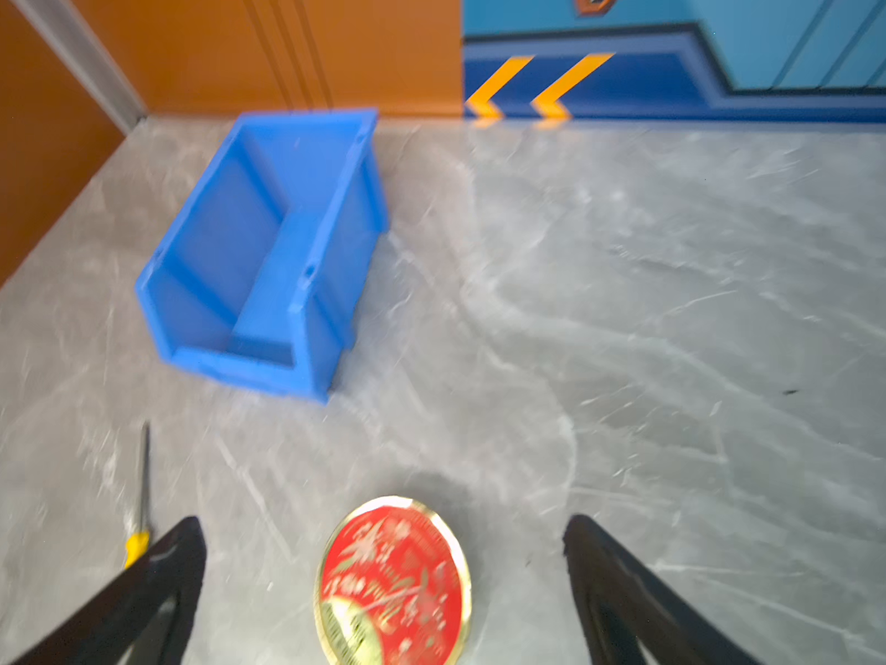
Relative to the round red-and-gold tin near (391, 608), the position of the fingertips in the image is higher.
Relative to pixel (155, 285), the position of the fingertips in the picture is lower.
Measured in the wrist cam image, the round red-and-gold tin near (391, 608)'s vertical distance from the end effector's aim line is 16.2 cm down.
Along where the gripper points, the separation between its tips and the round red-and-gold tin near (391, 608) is 6.9 cm.
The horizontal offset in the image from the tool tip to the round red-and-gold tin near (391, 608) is 0.4 cm right.
